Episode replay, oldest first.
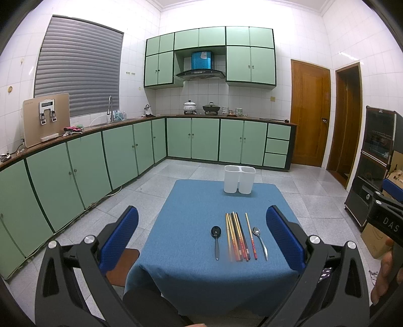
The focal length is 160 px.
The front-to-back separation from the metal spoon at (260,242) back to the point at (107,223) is 0.675 m.
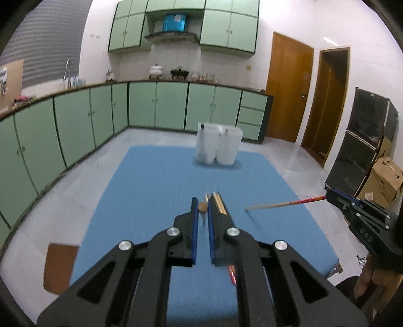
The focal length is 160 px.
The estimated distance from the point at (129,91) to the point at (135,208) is 2.278 m.
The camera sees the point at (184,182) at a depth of 0.437 m.
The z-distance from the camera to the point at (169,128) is 2.265 m.
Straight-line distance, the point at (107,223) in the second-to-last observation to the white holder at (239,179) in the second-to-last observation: 1.189 m.
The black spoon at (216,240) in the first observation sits 0.469 m from the camera.
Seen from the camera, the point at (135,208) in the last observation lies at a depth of 0.326 m.
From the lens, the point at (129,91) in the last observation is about 1.986 m away.
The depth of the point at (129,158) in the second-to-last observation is 1.791 m.
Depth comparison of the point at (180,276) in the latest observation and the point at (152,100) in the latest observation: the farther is the point at (152,100) in the latest observation.
